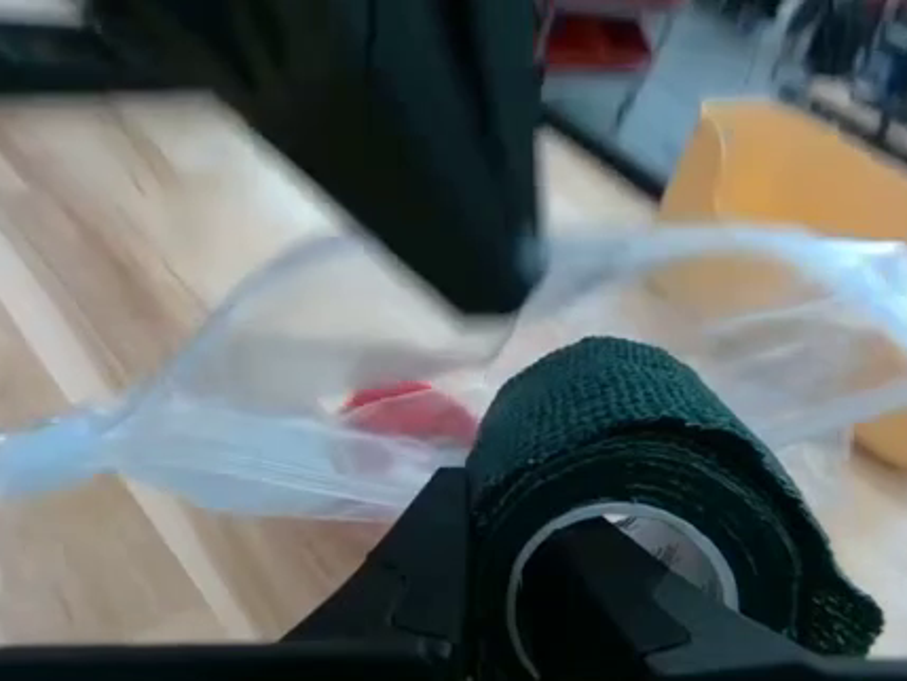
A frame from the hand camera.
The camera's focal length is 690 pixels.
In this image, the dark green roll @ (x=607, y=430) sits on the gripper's right.
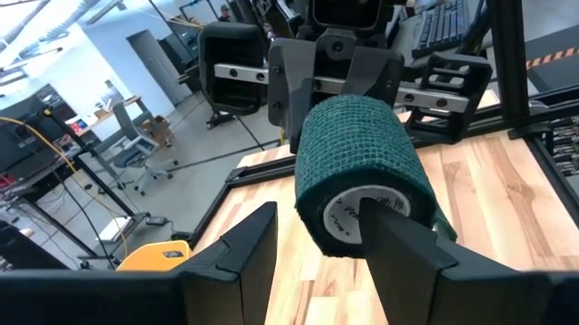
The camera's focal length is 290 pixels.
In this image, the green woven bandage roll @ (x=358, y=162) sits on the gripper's right.
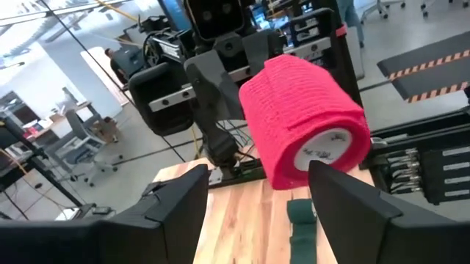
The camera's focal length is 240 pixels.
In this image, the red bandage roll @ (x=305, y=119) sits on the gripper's right.
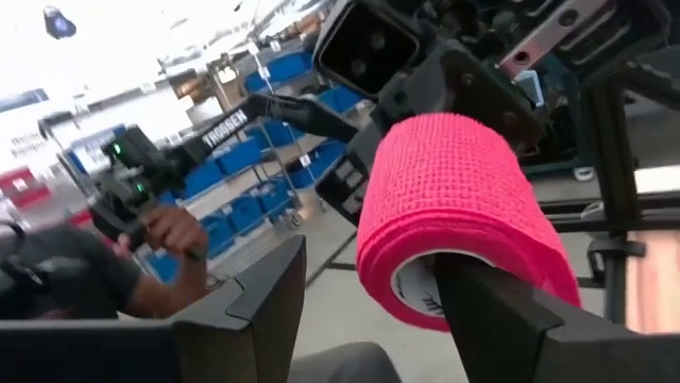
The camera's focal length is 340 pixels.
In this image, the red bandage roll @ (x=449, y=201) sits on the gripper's right.
